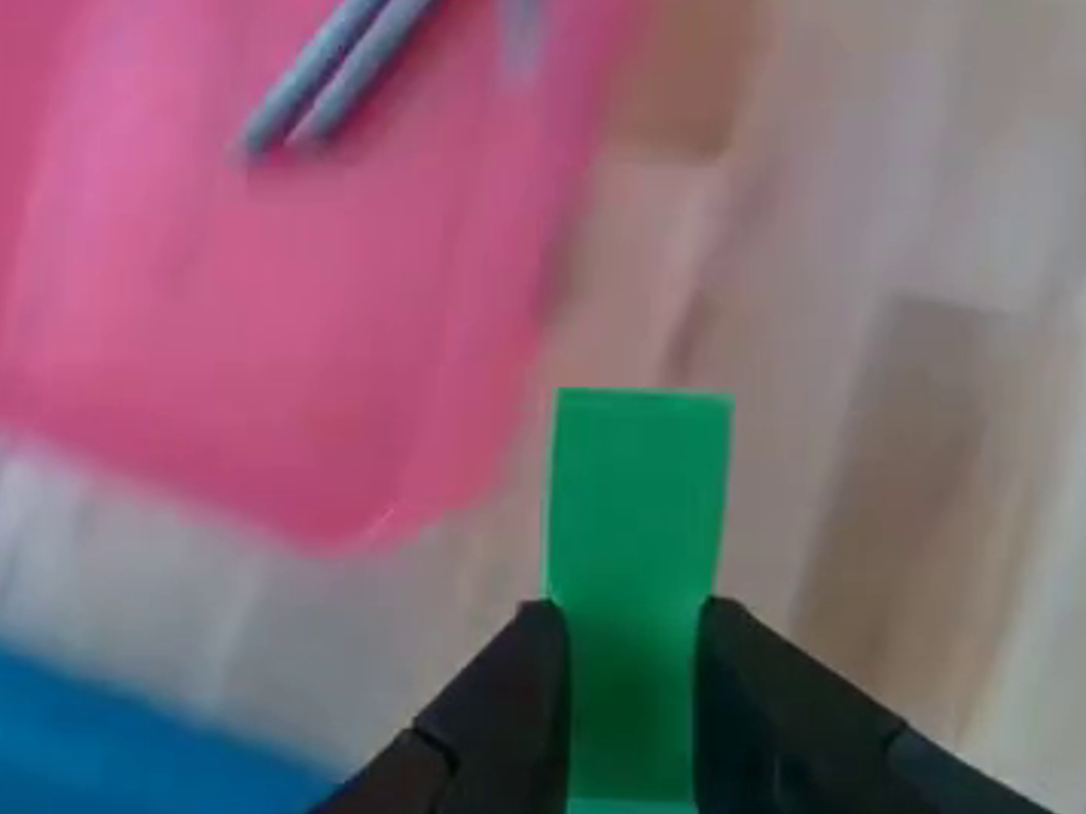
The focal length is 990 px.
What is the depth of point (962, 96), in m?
0.221
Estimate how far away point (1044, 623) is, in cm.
21.1
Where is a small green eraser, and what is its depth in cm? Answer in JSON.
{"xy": [639, 562], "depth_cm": 9.9}
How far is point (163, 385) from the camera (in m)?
0.272
